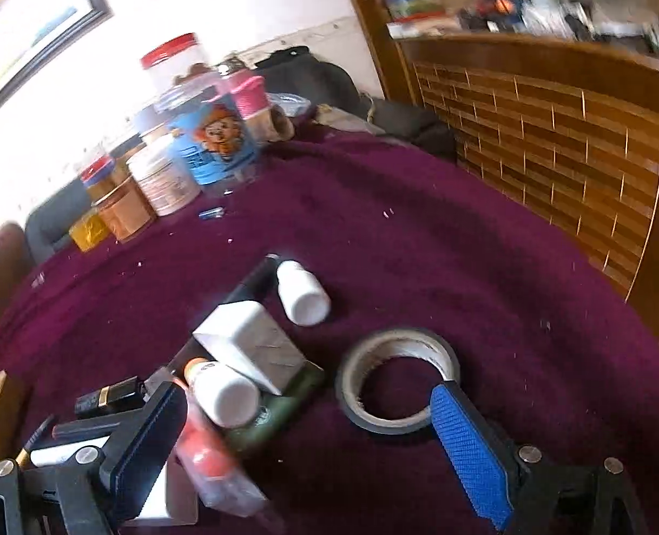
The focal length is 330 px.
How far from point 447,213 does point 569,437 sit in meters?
0.168

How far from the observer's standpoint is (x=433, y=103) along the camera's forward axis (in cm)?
109.8

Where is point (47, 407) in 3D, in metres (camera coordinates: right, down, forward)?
(-0.287, 0.138, 0.227)

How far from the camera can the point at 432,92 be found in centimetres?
106.2

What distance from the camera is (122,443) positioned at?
0.064 meters

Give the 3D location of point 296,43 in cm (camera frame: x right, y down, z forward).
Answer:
(-14.6, -115.2, 142.0)

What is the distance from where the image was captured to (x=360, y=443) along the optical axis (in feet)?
0.475

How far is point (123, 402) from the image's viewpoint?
0.189m

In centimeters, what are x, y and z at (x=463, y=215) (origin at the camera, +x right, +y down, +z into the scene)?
(9.4, -3.8, 21.9)

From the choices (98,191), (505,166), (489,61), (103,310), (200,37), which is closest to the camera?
(103,310)

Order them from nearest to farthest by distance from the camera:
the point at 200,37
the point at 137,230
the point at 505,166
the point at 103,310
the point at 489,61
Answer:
the point at 103,310, the point at 137,230, the point at 489,61, the point at 505,166, the point at 200,37

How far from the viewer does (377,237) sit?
0.263 meters

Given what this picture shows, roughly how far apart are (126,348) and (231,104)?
309 millimetres

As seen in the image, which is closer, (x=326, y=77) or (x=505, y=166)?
(x=505, y=166)

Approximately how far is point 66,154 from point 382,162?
181.3 cm

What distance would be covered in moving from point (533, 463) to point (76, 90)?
1965 millimetres

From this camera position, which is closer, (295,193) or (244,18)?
(295,193)

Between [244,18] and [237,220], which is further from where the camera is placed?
[244,18]

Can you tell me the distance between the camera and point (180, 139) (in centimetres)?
36.4

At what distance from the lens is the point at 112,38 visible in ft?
3.561

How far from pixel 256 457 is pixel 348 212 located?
21.9 cm

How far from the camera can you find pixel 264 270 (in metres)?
0.252

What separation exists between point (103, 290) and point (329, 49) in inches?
65.35
